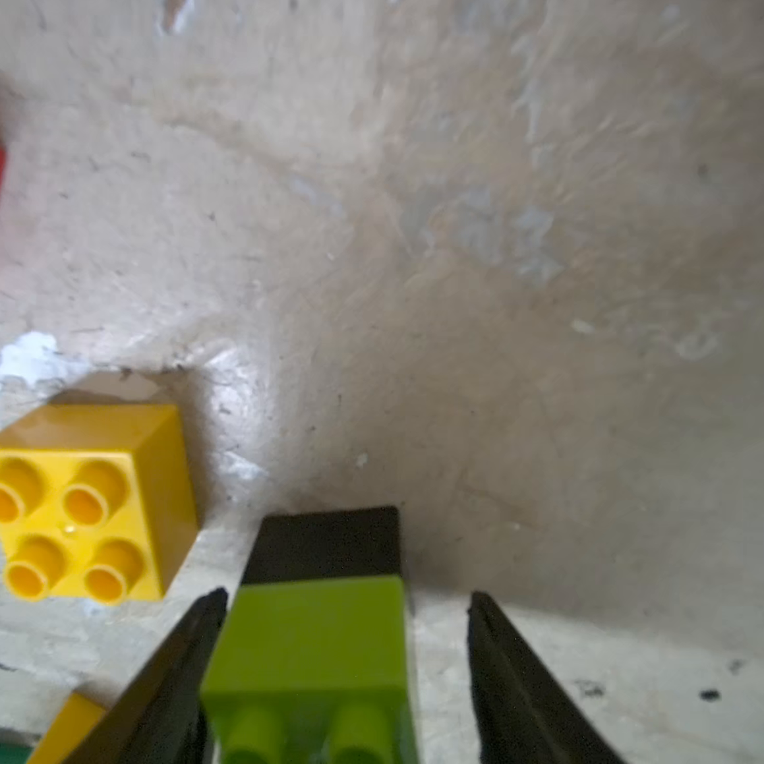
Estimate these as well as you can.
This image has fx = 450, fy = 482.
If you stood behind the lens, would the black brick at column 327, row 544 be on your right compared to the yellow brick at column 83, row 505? yes
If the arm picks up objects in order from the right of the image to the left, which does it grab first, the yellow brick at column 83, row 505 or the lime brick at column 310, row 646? the lime brick
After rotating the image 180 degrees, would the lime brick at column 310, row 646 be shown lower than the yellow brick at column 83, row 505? no
